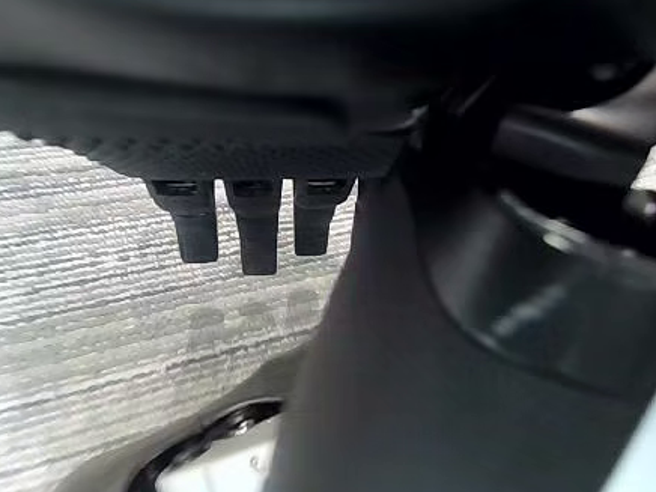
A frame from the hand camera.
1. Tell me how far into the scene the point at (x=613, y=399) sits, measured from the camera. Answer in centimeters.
The point at (x=613, y=399) sits about 6.3 cm away.
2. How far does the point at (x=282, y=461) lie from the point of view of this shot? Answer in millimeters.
Around 100 mm.
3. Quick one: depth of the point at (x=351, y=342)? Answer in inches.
The point at (x=351, y=342) sits about 3.2 in away.
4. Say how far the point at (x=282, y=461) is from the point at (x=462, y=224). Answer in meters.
Just about 0.069 m.
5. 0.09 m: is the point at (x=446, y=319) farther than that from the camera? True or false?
False.
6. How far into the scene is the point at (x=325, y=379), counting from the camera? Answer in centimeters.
Looks like 8.7 cm.
